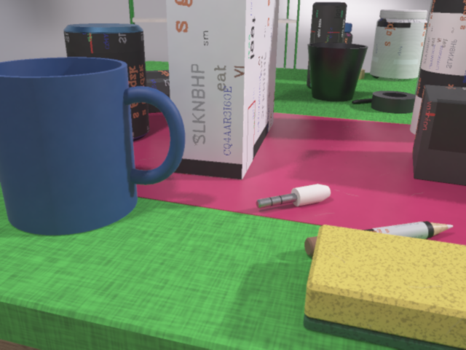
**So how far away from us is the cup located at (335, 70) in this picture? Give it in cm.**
59.6 cm.

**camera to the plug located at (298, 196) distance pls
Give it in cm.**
29.7 cm.

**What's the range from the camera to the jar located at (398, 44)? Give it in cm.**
75.8 cm.

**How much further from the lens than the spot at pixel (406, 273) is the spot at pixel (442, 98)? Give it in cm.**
14.3 cm.

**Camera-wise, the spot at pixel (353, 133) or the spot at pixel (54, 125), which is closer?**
The spot at pixel (54, 125).

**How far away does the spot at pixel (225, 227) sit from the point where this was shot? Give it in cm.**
27.3 cm.

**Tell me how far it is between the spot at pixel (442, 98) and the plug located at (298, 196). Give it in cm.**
14.3 cm.

